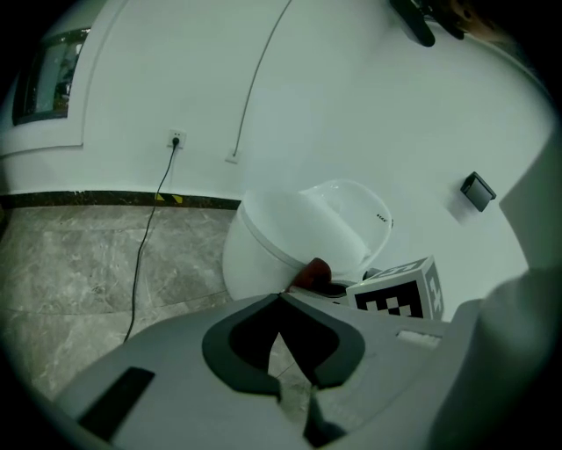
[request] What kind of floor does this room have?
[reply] The floor is covered in grey, stone-look tiles.
[request] Distance of the point at (282, 236) from the lens? Reply in plain English.
[reply] By my estimate, the point at (282, 236) is 25.6 cm from the camera.
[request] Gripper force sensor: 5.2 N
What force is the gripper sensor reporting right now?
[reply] The gripper force sensor reads 5.2 N.
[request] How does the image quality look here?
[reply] Slightly soft, greenish, with dark fisheye corners.
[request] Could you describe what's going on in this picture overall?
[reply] A wide-angle view past a dark gripper shows a white, rounded fixture that looks like a toilet with its lid closed, standing near pale walls. A box with a black-and-white marker pattern sits in front of it, next to a small reddish-brown object. A dark cord runs from a wall outlet down to the tiled floor.
[request] What's the depth to the surface at (327, 273)? Reply in plain English.
[reply] The surface at (327, 273) appears at a camera distance of 21.4 cm.
